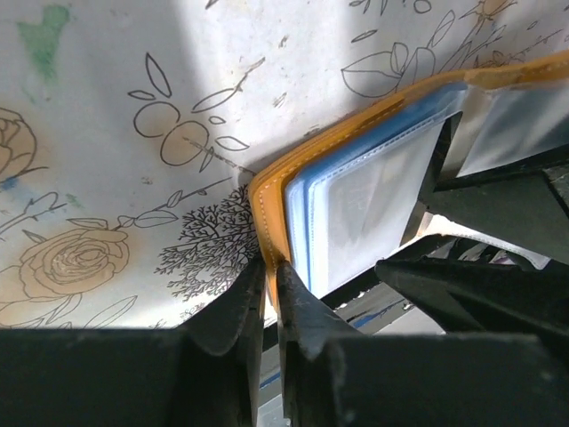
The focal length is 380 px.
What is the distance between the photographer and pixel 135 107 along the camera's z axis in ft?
0.249

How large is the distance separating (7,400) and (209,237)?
0.299 ft

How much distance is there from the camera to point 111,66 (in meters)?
0.068

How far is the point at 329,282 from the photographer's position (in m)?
0.177

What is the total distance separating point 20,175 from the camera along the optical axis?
0.073 metres

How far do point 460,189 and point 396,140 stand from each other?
0.153 ft

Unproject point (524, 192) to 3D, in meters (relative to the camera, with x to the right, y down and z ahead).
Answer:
(0.084, -0.007, 0.135)

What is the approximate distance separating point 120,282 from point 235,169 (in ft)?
0.159

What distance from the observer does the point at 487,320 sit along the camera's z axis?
0.383ft

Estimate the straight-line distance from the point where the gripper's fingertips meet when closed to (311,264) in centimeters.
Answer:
1.7

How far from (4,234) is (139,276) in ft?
0.136

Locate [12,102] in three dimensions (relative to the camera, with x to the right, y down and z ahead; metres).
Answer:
(-0.046, -0.019, 0.063)

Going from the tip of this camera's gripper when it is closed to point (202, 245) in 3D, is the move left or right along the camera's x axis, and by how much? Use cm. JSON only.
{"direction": "left", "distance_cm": 2.0}

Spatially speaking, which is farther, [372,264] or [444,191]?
[372,264]

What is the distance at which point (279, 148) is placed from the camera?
0.109 m

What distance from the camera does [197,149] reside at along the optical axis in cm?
9.3

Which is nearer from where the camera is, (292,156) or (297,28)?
(297,28)

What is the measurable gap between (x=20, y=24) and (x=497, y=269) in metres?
0.125

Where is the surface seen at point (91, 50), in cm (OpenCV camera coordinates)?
(-3.3, -2.8, 6.4)

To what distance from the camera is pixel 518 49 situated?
0.471 ft

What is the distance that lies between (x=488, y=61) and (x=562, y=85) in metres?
0.025

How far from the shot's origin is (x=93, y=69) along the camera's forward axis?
0.219 feet

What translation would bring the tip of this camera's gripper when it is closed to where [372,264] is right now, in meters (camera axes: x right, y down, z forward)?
(0.051, 0.006, 0.047)

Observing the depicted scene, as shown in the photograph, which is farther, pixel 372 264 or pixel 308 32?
pixel 372 264

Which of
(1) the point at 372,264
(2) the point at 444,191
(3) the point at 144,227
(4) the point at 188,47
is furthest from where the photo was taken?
(1) the point at 372,264

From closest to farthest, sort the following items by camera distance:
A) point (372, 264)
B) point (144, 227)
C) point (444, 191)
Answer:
1. point (144, 227)
2. point (444, 191)
3. point (372, 264)

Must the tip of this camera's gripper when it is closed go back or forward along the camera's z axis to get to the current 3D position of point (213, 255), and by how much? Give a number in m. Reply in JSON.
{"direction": "back", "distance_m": 0.020}
